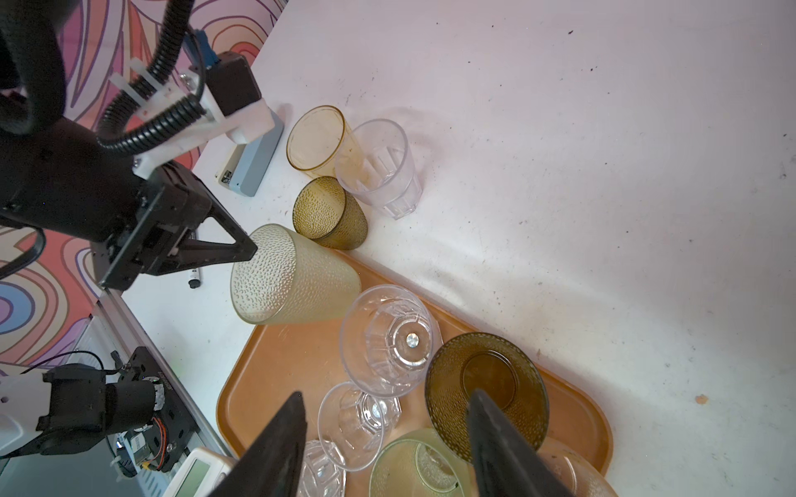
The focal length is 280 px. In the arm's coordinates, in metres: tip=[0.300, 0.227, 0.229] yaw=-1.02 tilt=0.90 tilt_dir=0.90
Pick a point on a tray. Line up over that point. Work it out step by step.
Tray: pixel (288, 359)
Going straight down, the gripper lands at: (443, 381)
Gap right in the image ~ -0.216 m
Gap up in the image ~ 0.014 m
Image right, in the arm's axes = (cos(yaw), sin(yaw)) = (cos(-1.02), sin(-1.02)) = (0.523, -0.852)
Image up, in the arm's axes = (-sin(yaw), cos(yaw)) = (0.852, 0.523)
Move = gap right * image right + gap up * image up = -0.216 * (0.523, -0.852) + 0.014 * (0.852, 0.523) = (-0.101, 0.191) m
New position = tip + move = (0.300, 0.227) + (-0.101, 0.191) = (0.199, 0.418) m
Distance to move = sqrt((-0.101)**2 + 0.191**2) = 0.216 m
Lined up before moving (within 0.02 m)? 0.216 >= 0.02, so no
